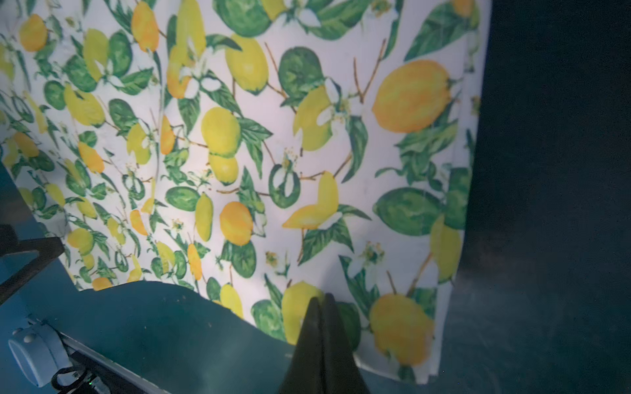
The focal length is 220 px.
**Question:** Camera distance of the point at (199, 260)?
**Answer:** 14.5 cm.

**Question:** Hey, which is nearer the camera, the point at (457, 244) or the point at (239, 381)?
**Answer:** The point at (457, 244).

**Question:** Give me the depth of the point at (344, 276).
**Answer:** 10.4 cm.

**Question:** If you measured from the camera, would the point at (83, 352) or the point at (345, 217) be closer?
**Answer:** The point at (345, 217).

